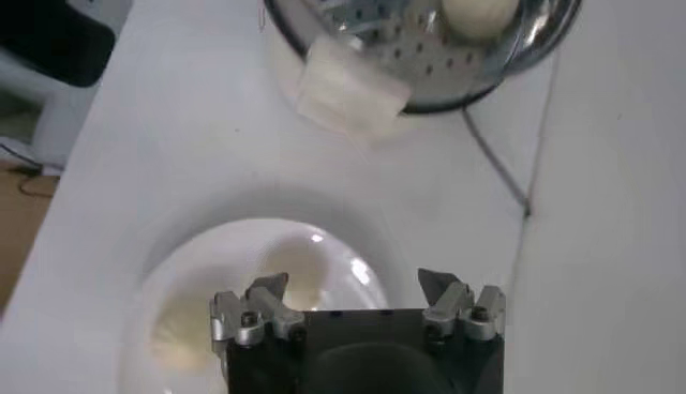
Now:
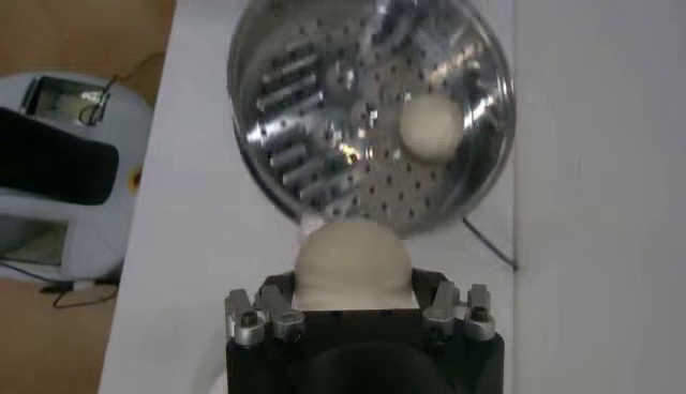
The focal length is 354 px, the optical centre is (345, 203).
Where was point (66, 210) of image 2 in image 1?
[48, 85]
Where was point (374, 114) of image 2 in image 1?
out of view
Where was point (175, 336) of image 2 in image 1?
[137, 198]
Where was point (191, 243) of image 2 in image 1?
[174, 100]
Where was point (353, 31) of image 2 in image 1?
out of view
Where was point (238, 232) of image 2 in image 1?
[230, 102]
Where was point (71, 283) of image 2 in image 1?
[40, 166]
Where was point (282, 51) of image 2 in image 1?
out of view
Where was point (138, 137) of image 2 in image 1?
hidden
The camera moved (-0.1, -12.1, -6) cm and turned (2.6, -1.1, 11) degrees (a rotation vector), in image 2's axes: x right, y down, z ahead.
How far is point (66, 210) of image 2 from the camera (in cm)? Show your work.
In image 1: (48, 85)
Lens distortion: small
Without the rotation = (48, 85) rotated by (-2.6, 1.1, -11) degrees = (47, 161)
Parallax in y = 161 - 210 = -49 px
Pixels from centre = 161 - 203 = -42 px
Depth = (focal length * move down - pixels from centre * move ahead) / parallax = (354 * (-12.1) - (-42) * (-6)) / (-49) = (-4283.4 - 252) / (-49) = -4535.4 / (-49) = 92.6 cm
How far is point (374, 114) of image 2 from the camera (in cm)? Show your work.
In image 1: out of view, so can't triangulate
Depth by eye ≈ 42.1 cm
